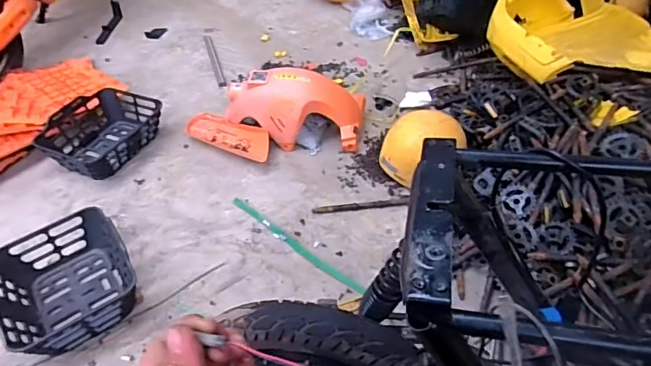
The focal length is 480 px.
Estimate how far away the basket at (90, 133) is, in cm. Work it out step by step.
Endpoints: (36, 137), (155, 136)
Actual size ≈ 38.9 cm
Apparent size = √((155 − 36)² + (137 − 136)²) = 119 px
Distance from the camera = focal length × actual size / apparent size = 480 × 38.9 / 119 = 156.9 cm
